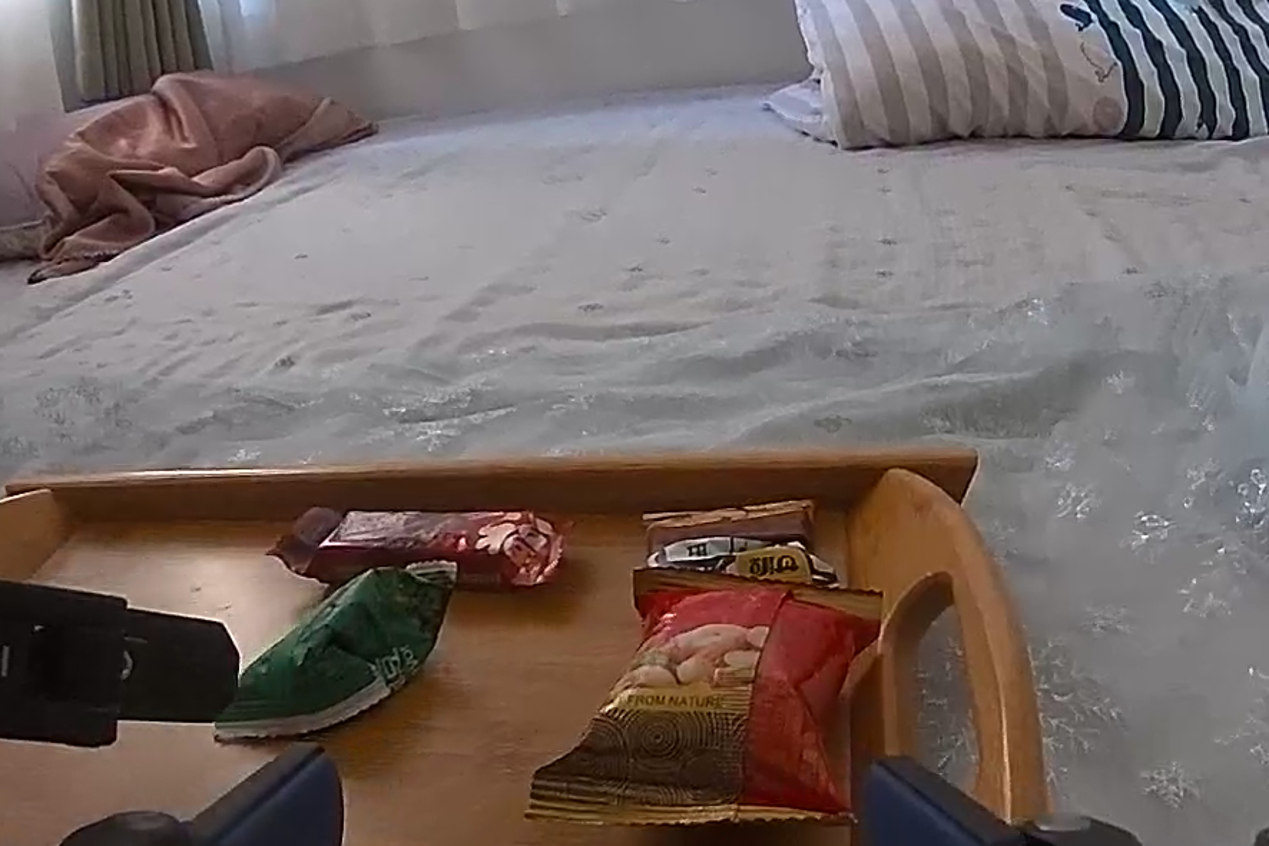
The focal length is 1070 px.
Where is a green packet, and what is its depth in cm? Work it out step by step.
Location: (358, 650)
Opposite edges: (249, 738), (455, 565)
Span in pixels = √((455 - 249)² + (738 - 565)²) = 269 px
Real span ≈ 7.3 cm
Depth = focal length · real span / span in pixels = 1070 · 7.3 / 269 = 29.0 cm
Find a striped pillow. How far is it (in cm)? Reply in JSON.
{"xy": [956, 42], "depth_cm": 99.1}
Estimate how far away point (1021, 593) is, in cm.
29.3
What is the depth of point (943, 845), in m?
0.108
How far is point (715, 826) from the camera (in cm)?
22.4
